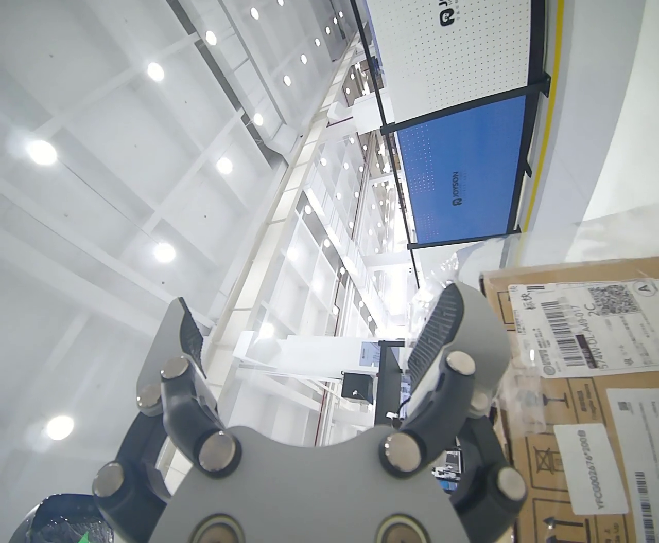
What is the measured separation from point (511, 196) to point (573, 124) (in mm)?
1016

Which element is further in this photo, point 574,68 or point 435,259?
point 435,259

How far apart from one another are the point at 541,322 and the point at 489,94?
2330 millimetres

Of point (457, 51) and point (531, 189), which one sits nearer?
point (457, 51)

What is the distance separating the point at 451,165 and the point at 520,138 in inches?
21.68

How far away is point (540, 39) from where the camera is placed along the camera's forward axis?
1435 mm

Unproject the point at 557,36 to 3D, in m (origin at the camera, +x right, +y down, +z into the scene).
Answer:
(1.417, -1.461, 1.315)

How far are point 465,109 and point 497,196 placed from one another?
920 mm

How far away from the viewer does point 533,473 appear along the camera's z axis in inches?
5.86

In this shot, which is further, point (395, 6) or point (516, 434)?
point (395, 6)

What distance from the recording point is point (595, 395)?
0.16 m

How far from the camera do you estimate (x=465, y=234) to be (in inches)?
106.02

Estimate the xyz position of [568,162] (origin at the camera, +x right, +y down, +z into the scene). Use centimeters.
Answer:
(155.6, -71.4, 148.6)

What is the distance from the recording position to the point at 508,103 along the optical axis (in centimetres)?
176.7

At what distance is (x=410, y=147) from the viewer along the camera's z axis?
213.3cm

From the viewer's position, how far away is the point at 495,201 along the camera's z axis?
2378mm

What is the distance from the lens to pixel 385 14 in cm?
148.7
